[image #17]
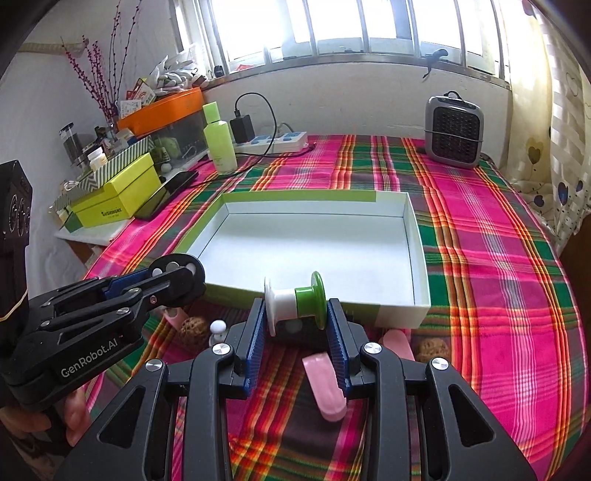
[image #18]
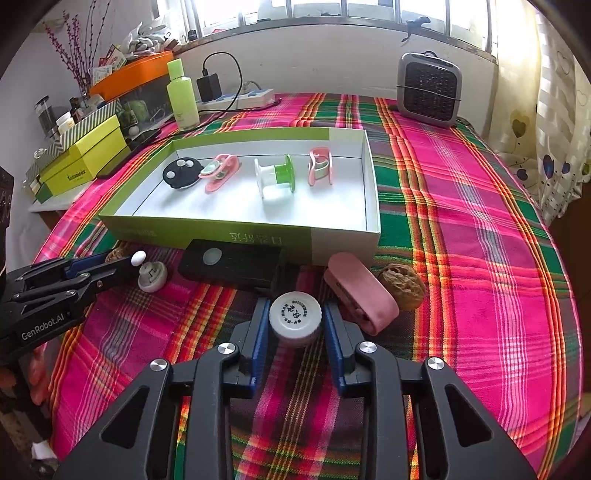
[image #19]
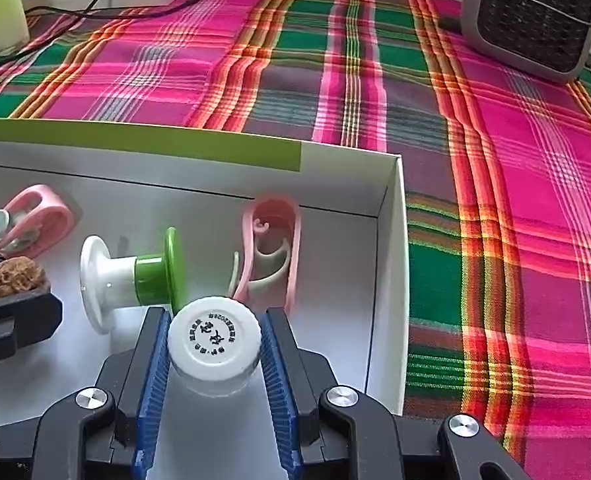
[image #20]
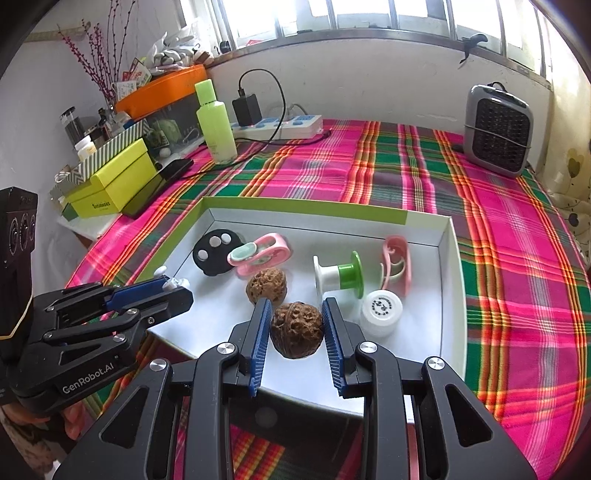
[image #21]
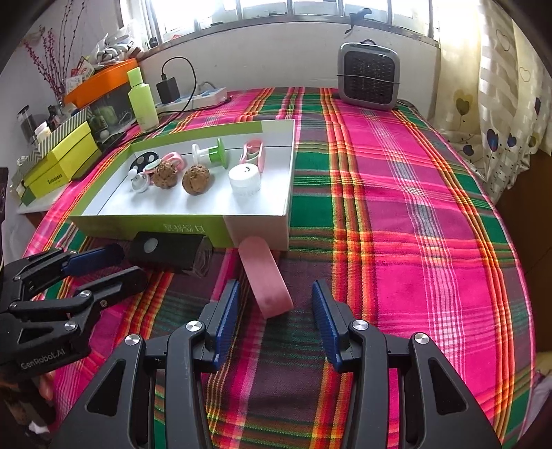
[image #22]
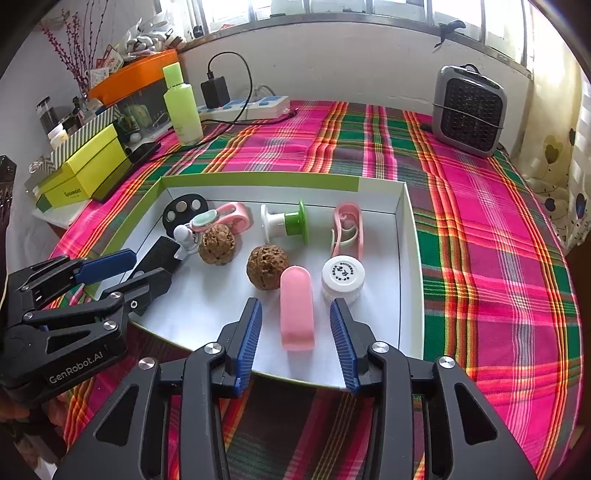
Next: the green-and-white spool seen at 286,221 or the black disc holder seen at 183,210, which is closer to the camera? green-and-white spool
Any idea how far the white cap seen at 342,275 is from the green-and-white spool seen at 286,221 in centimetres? 5.4
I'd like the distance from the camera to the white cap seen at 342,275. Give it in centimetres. 13.3
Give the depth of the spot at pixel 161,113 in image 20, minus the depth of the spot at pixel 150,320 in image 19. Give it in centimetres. 32.0
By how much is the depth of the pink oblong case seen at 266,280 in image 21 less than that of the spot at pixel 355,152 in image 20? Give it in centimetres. 19.8
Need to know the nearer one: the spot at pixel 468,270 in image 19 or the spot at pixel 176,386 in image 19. spot at pixel 176,386 in image 19
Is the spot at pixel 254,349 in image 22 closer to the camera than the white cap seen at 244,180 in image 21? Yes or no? yes
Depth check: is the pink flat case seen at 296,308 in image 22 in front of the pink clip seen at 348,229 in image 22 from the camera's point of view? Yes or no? yes
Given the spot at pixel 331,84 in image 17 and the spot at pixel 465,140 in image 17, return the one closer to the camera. spot at pixel 465,140 in image 17
